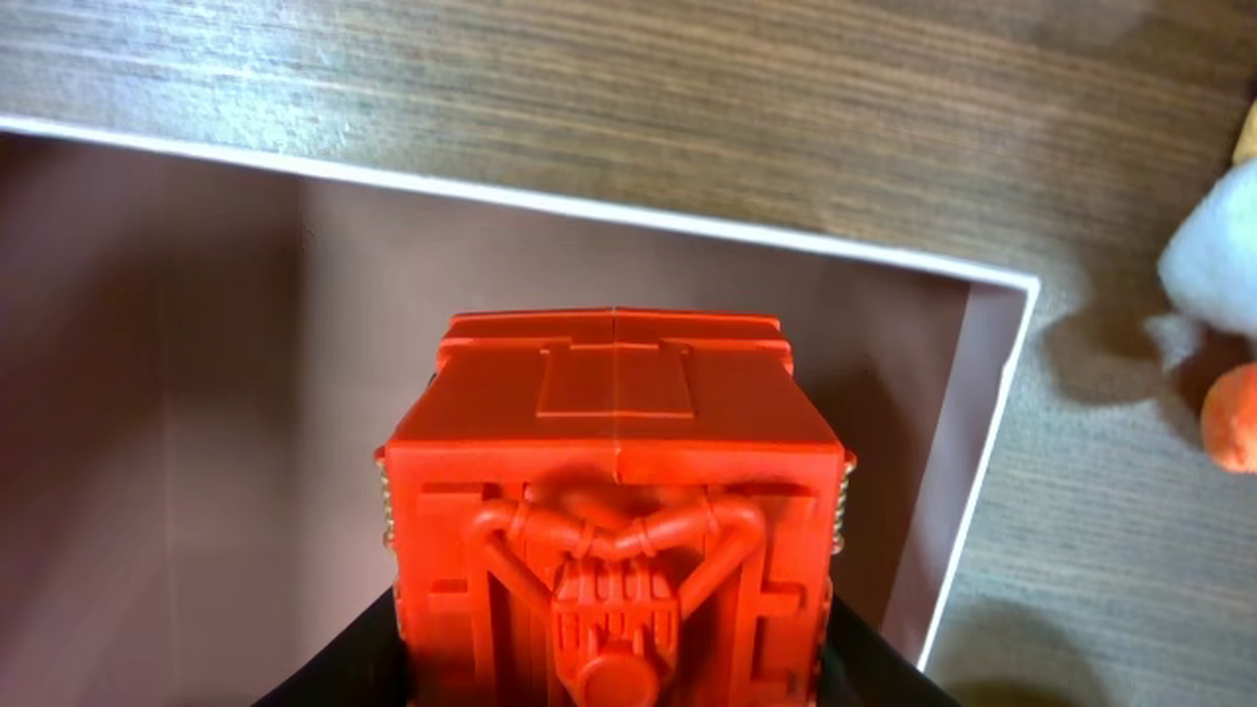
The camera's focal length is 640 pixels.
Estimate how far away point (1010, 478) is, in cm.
19.7
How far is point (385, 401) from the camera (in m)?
0.191
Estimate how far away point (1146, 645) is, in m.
0.211
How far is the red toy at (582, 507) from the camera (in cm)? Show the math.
Physical size ≈ 4.6 cm
Endpoints: (389, 507), (839, 507)
Apparent size = 839 − 389 = 450 px
Distance from the camera = focal length × physical size / apparent size = 640 × 4.6 / 450 = 6.5 cm
